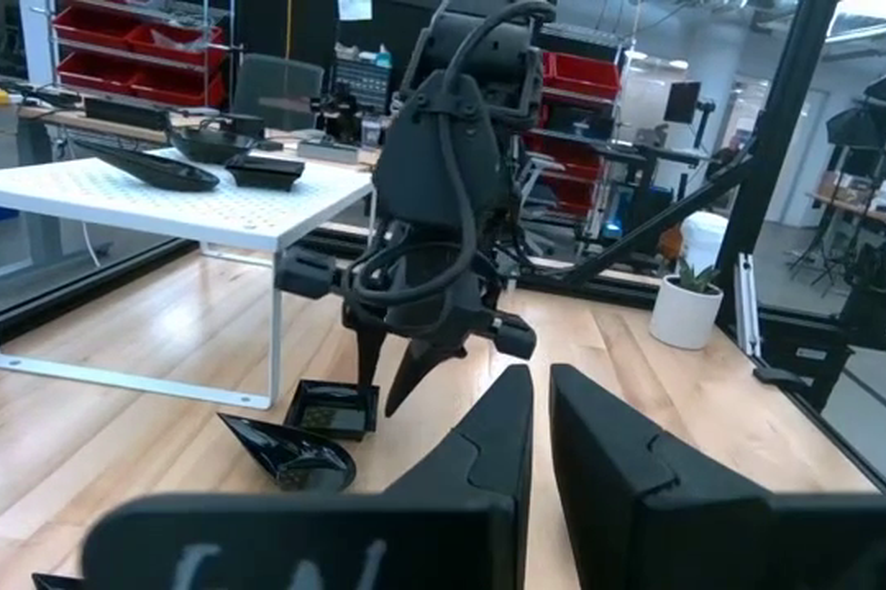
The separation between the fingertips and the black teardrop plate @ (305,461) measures 26.2 cm.
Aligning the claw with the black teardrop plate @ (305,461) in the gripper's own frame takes 12.7 cm to the left and 14.8 cm down.
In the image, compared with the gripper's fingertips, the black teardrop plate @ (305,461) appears lower.
